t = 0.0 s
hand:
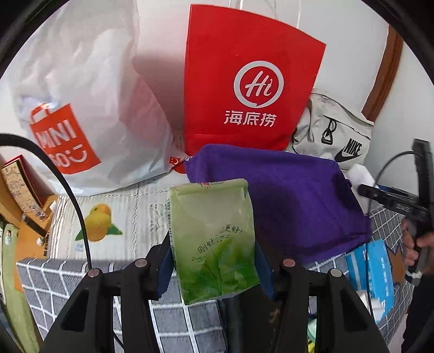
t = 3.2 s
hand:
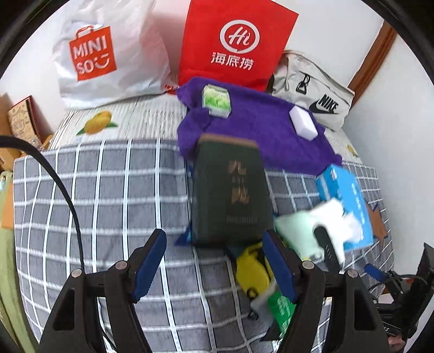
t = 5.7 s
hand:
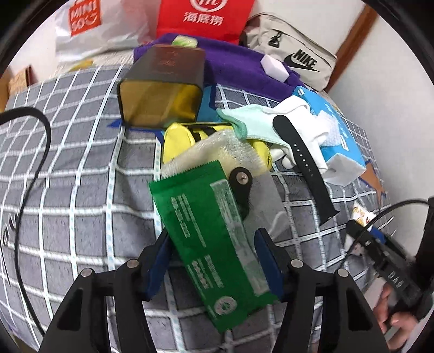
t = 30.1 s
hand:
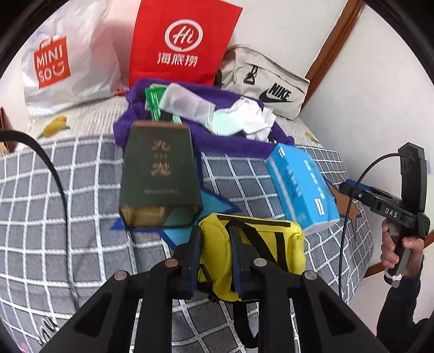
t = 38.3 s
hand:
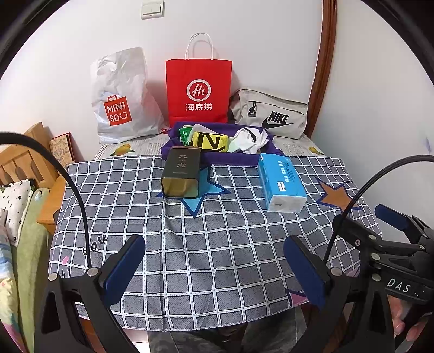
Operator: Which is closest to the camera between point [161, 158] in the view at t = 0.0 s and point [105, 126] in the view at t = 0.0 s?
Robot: Point [105, 126] in the view at t = 0.0 s is closest.
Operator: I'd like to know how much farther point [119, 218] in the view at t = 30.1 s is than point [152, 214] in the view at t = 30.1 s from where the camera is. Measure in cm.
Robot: Point [119, 218] in the view at t = 30.1 s is 2.5 cm farther back.
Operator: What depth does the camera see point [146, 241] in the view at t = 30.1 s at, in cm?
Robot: Its depth is about 17.0 cm.
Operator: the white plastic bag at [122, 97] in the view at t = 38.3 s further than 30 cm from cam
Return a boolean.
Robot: True
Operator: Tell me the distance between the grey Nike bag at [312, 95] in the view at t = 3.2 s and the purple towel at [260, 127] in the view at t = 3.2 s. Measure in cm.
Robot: About 22.3 cm.
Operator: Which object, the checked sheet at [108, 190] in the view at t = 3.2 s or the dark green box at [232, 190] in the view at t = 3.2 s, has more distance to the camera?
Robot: The checked sheet is further.
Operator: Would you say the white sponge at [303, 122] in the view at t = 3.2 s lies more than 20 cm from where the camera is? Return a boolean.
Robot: True
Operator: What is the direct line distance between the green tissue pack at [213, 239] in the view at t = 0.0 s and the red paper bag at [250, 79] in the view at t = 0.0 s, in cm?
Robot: Roughly 22.8 cm.
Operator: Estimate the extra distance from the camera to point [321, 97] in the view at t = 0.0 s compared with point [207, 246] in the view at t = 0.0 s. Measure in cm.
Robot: by 18.0 cm
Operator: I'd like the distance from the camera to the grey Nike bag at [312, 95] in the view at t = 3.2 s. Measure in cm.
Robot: I'd say 34.8 cm.
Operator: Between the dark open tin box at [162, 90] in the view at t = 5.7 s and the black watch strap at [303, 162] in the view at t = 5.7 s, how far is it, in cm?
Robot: It's about 15.5 cm.
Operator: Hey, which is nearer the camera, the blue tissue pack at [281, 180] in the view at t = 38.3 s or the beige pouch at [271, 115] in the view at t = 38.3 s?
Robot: It's the blue tissue pack.
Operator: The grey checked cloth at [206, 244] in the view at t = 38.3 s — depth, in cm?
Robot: It's 29.6 cm away.
